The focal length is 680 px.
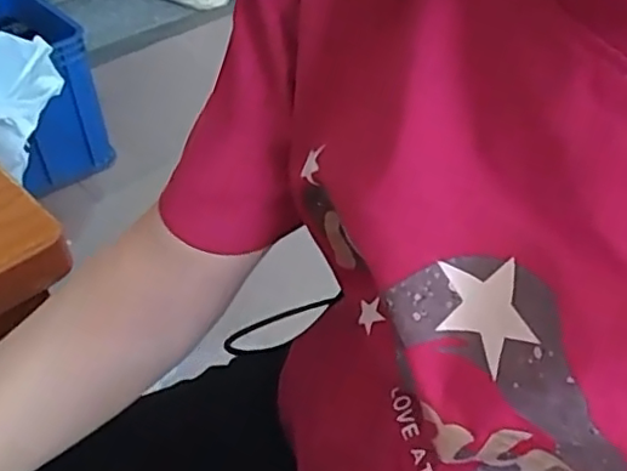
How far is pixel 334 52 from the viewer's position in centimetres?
24.8

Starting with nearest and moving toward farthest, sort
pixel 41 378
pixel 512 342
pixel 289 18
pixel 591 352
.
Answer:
1. pixel 591 352
2. pixel 512 342
3. pixel 289 18
4. pixel 41 378

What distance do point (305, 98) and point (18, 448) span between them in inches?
7.43

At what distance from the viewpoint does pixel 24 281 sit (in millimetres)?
440

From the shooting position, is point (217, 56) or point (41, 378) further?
point (217, 56)

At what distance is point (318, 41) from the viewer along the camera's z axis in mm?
252

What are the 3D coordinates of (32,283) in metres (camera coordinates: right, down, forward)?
(-0.180, 0.030, 0.446)

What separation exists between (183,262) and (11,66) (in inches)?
31.94

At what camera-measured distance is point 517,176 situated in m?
0.193

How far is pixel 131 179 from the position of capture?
4.784 feet

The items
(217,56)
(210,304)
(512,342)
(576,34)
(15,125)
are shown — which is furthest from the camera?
(217,56)

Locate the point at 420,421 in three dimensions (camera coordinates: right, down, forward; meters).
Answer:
(0.052, 0.090, 0.334)

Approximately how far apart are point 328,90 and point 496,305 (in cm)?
10.2

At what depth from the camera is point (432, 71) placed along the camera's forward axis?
0.200 meters

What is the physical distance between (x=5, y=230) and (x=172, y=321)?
166mm

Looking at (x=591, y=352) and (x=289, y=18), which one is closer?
(x=591, y=352)

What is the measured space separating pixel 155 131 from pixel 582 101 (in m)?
1.468

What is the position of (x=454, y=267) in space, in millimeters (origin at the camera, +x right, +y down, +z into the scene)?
(46, 10, 223)

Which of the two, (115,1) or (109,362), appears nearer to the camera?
(109,362)

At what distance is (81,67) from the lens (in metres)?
1.327

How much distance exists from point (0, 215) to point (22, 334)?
15.9cm

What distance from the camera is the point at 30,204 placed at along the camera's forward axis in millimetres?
467

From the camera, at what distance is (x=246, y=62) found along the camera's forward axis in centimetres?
28.9
